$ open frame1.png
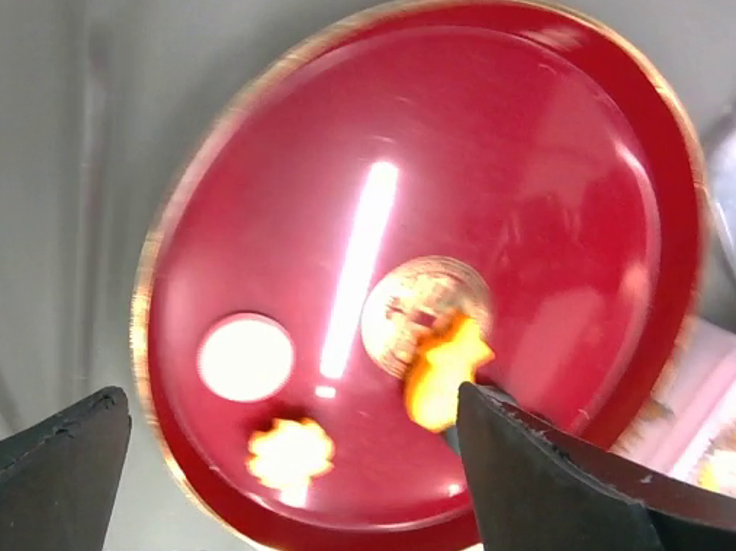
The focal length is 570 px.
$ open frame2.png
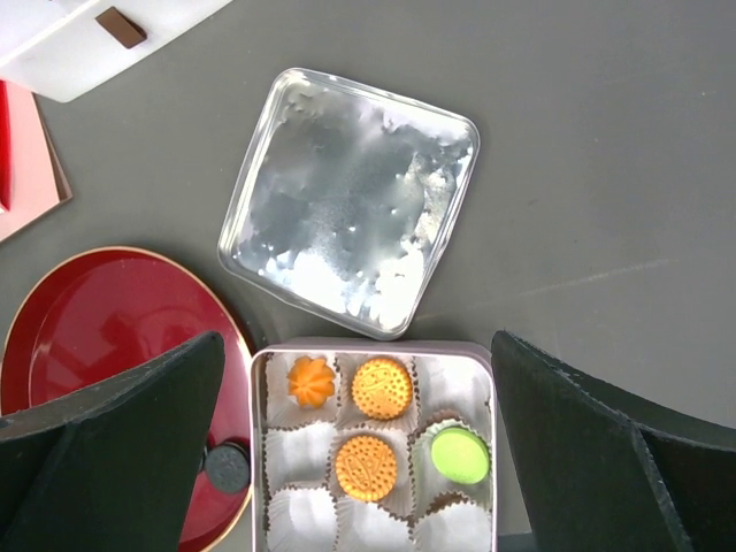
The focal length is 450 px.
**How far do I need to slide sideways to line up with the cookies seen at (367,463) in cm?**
Right 0.3 cm

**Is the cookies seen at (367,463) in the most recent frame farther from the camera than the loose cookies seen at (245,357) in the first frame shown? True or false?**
True

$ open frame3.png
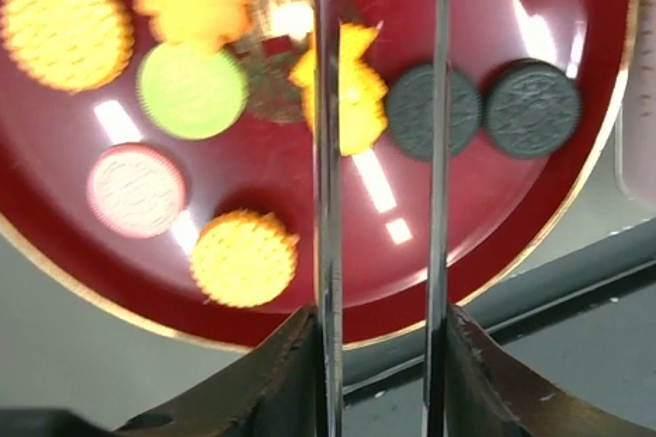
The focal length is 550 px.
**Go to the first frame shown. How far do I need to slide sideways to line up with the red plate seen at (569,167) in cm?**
Right 14.2 cm

